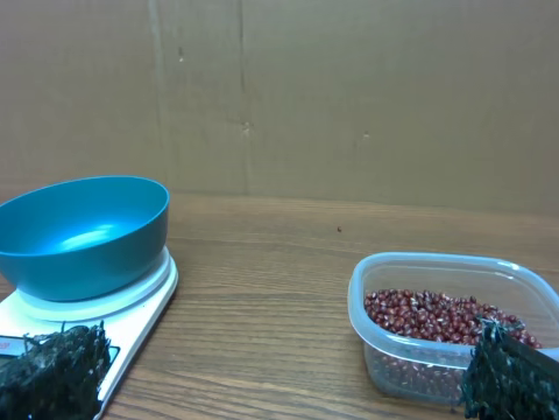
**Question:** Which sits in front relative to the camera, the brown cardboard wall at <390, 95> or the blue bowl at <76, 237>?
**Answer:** blue bowl

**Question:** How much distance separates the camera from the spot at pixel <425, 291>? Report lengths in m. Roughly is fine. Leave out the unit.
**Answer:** 0.34

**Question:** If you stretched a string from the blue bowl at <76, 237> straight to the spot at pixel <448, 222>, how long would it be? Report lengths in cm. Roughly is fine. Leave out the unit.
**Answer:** 49

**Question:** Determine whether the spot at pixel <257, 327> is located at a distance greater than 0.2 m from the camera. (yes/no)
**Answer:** yes

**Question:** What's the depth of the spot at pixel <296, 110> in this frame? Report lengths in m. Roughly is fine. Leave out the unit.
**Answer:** 0.58

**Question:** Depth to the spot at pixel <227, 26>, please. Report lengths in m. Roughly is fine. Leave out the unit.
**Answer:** 0.55

